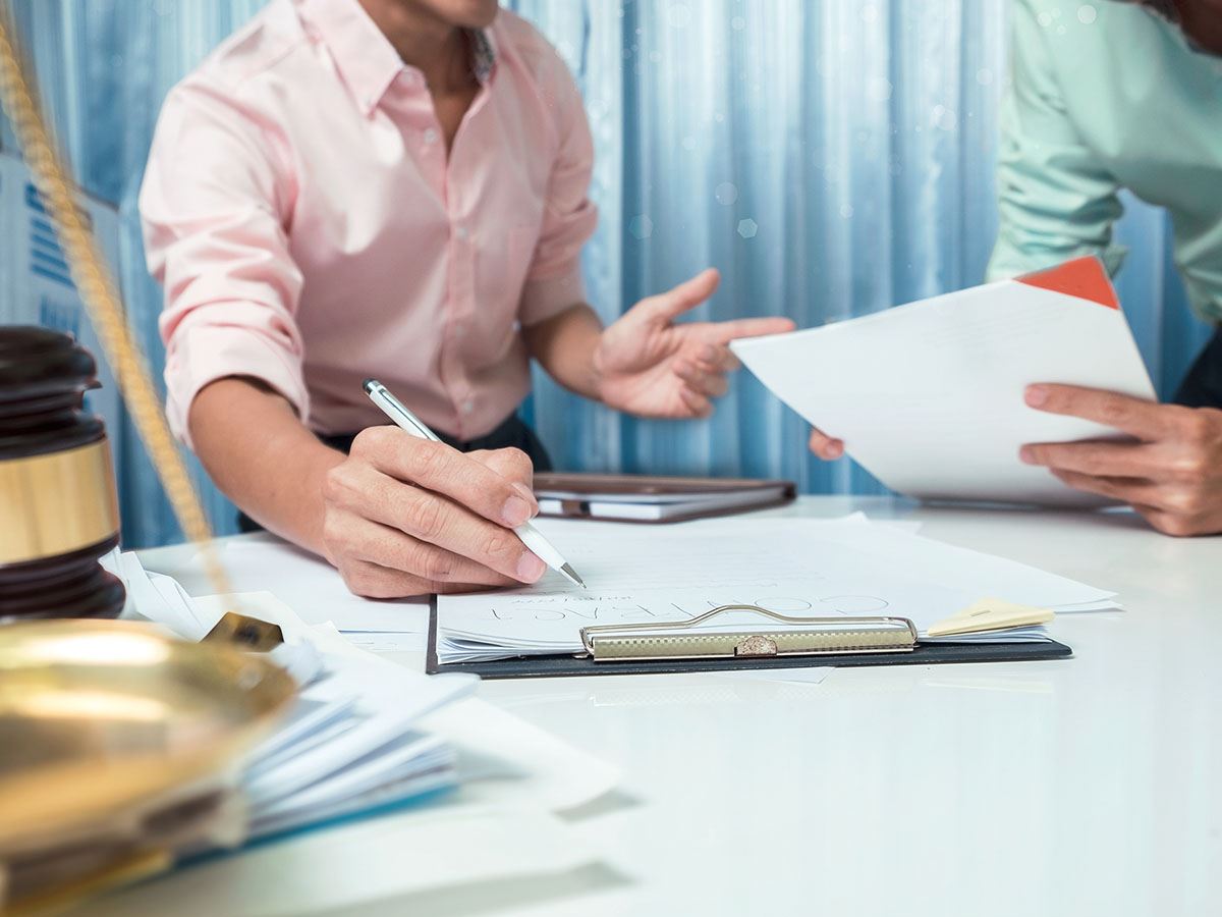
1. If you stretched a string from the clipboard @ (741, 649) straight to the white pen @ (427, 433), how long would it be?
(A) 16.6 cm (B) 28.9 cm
A
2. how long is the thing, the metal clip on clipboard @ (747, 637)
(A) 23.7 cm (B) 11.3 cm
B
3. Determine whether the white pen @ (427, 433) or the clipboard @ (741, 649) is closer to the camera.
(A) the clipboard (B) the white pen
A
